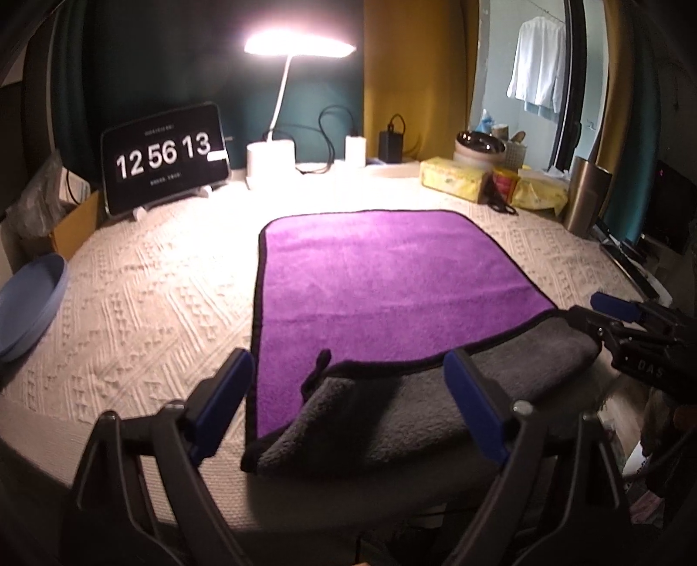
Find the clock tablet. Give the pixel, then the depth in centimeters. (166,157), 36.6 centimetres
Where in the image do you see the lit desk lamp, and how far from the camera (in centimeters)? (270,166), 45.2 centimetres
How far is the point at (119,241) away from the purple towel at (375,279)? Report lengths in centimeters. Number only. 38.1
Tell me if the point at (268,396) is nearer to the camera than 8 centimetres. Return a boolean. false
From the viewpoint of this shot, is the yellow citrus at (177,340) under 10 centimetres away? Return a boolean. no yellow citrus visible
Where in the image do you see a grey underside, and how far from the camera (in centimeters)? (414,405), 14.2 centimetres
